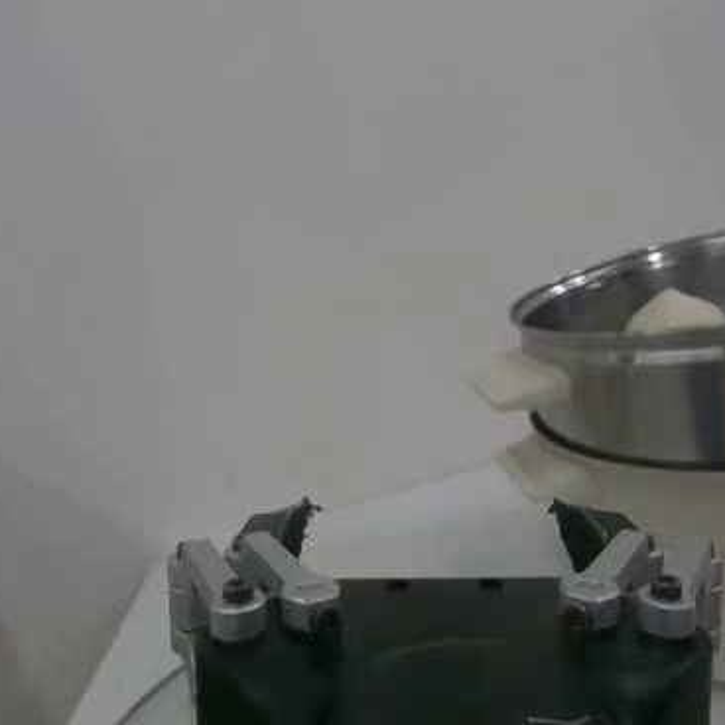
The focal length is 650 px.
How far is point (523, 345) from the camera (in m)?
0.376
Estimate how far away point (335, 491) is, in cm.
74.9
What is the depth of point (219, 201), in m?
0.663
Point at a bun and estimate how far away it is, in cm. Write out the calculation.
Location: (670, 308)
Endpoints: (633, 315), (713, 304)
Size in pixels = √((713 - 633)² + (315 - 304)²) = 81 px
True size ≈ 5.5 cm
Depth = focal length × true size / size in pixels = 650 × 5.5 / 81 = 44.1 cm
